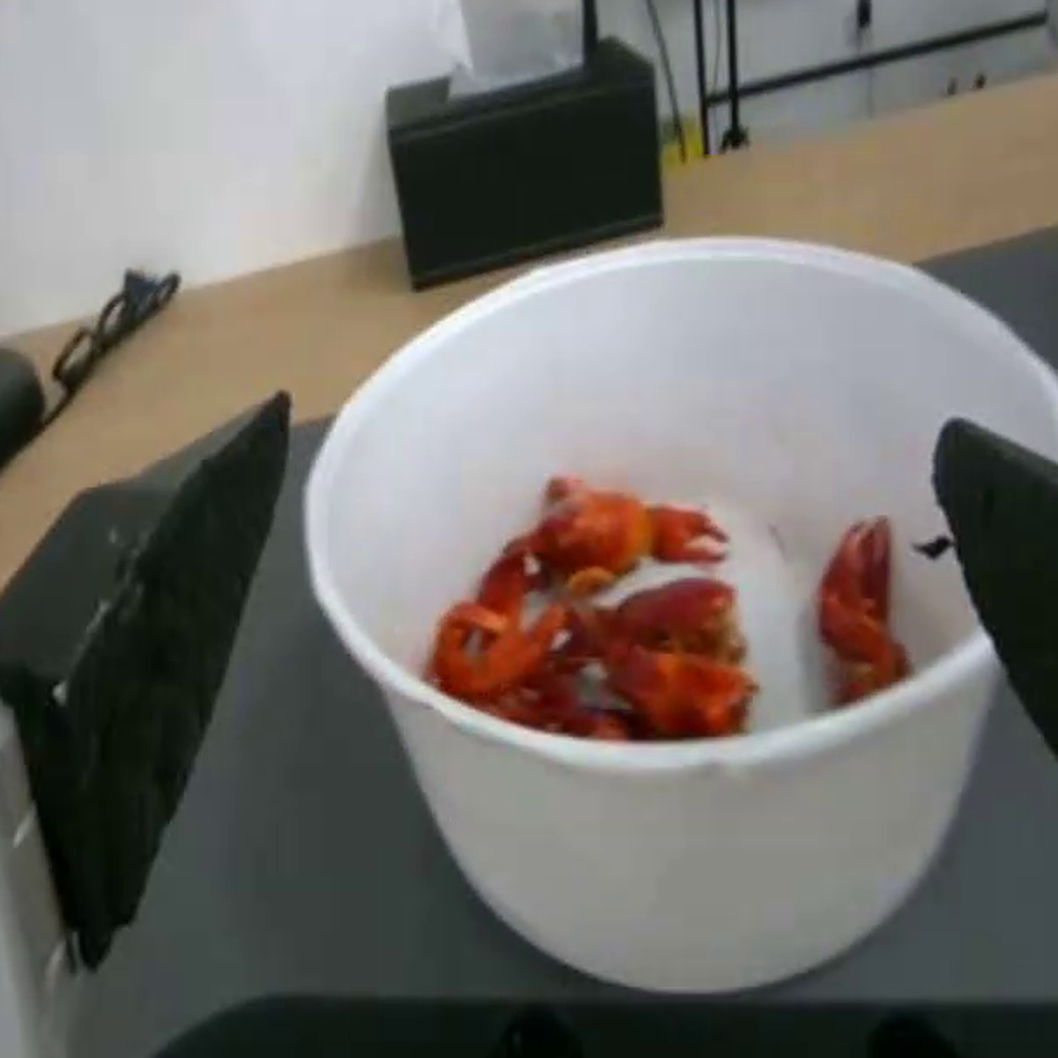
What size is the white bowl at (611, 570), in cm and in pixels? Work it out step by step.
Real size ≈ 20.9 cm
Endpoints: (316, 462), (985, 707)
Size in the image = √((985 - 316)² + (707 - 462)²) = 712 px
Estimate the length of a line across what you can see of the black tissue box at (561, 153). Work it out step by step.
Real size ≈ 19.6 cm
Endpoints: (398, 190), (655, 132)
Size in the image = √((655 - 398)² + (190 - 132)²) = 263 px
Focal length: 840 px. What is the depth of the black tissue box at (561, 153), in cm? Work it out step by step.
Distance = focal length × real size / size in the image = 840 × 19.6 / 263 = 62.6 cm
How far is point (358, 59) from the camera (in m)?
0.704
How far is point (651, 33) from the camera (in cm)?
283.1
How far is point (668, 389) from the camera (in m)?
0.363
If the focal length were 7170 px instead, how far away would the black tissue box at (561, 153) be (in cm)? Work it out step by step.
Distance = focal length × real size / size in the image = 7170 × 19.6 / 263 = 534.3 cm
